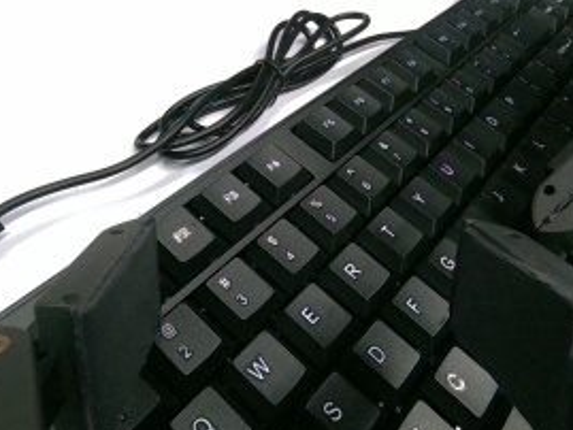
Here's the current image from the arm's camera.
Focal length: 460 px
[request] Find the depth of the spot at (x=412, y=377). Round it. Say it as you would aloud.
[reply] twelve centimetres
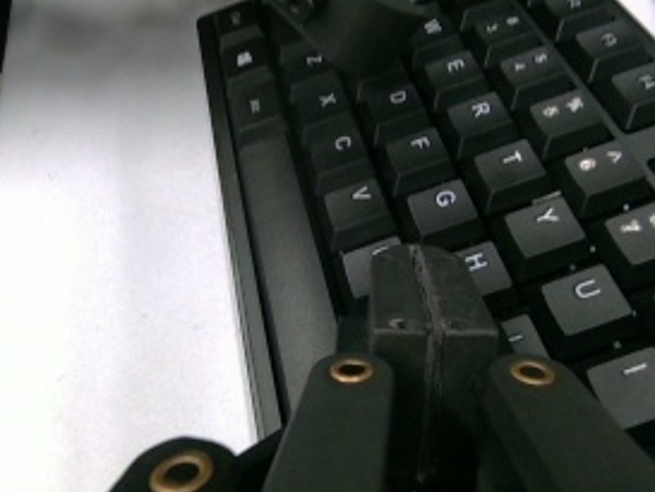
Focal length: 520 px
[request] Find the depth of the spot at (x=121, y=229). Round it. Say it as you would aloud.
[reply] seventeen centimetres
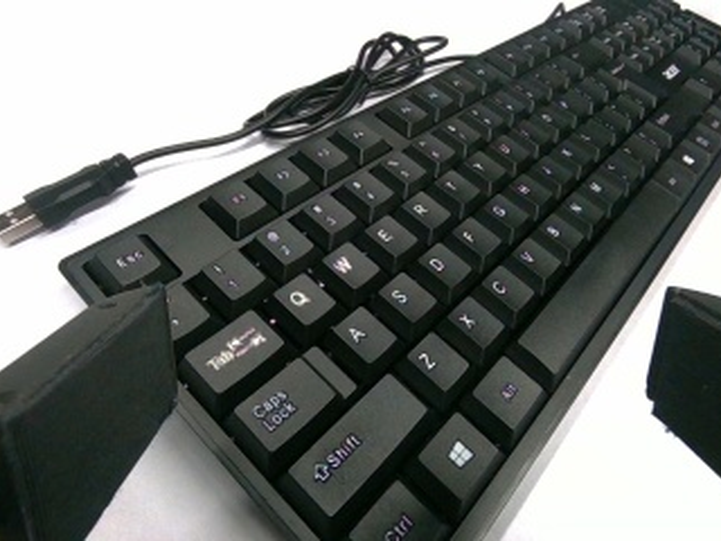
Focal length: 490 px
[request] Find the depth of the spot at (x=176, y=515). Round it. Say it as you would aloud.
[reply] twelve centimetres
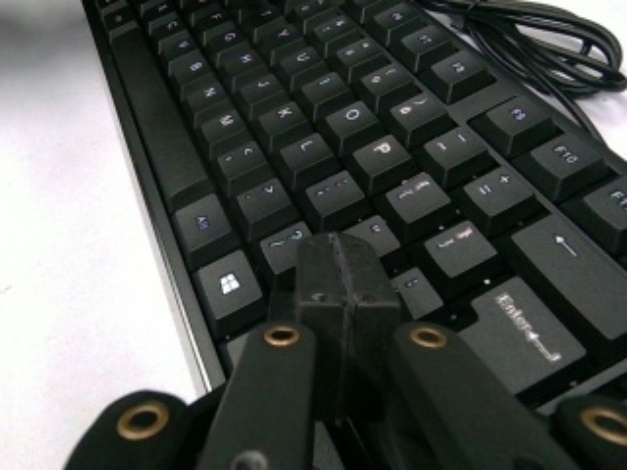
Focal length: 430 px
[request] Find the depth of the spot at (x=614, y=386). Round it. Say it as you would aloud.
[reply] nine centimetres
